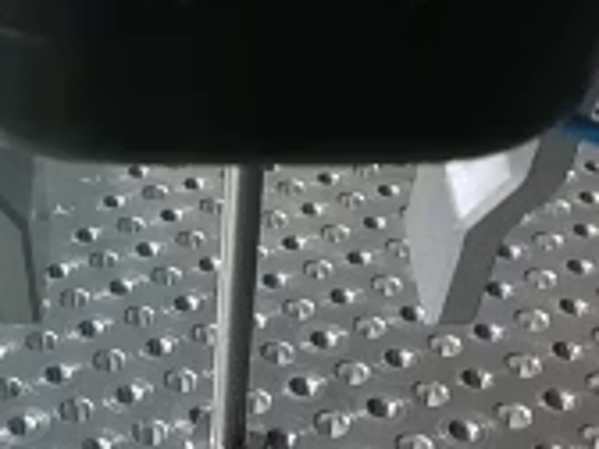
**How far do you reckon the thin post at <240, 329> is from the spot at <172, 343>, in meters? Reply in plain English.**
I get 0.061 m.

**How far do you reckon the spot at <144, 244> is from the spot at <94, 176>, in meters? Reply in plain English.**
I get 0.042 m.

**How far do you reckon the spot at <205, 194> is from the spot at <572, 432>, in meters? Reply in plain English.**
I get 0.136 m.

**How far do you reckon the spot at <194, 233> is from the spot at <205, 301>, in meters? Reply in plain English.**
I get 0.033 m.

**Of the two, the spot at <94, 176> and the thin post at <240, 329>, which is closest to the camera? Reply in plain English.**
The thin post at <240, 329> sits closer.

**Is the spot at <205, 301> less than 0.41 m away from where the picture was taken?**
Yep.

**How far does the camera sit from the spot at <194, 233>, in meters? Reply in plain English.**
Its depth is about 0.332 m.

**The spot at <572, 432> and the spot at <144, 244>: how much farther off is the second one, in meters? Reply in plain English.**
I'd say 0.051 m.

